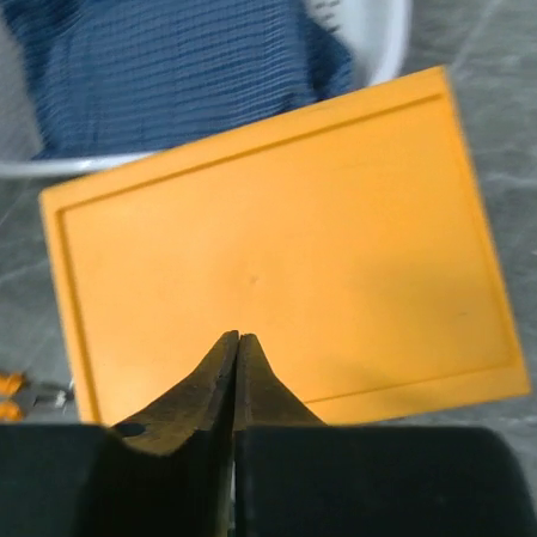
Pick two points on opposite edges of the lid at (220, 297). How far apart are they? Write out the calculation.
Physical size ~ 22.8 cm
Endpoints: (66, 338), (488, 228)
Size in pixels = sqrt((488 - 66)**2 + (338 - 228)**2) = 436 px
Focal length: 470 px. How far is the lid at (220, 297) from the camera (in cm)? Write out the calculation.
Distance from the camera = focal length * physical size / size in pixels = 470 * 22.8 / 436 = 24.6 cm
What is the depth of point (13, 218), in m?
0.45
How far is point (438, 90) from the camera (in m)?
0.23
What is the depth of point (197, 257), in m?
0.25
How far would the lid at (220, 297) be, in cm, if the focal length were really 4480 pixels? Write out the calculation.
Distance from the camera = focal length * physical size / size in pixels = 4480 * 22.8 / 436 = 234.3 cm
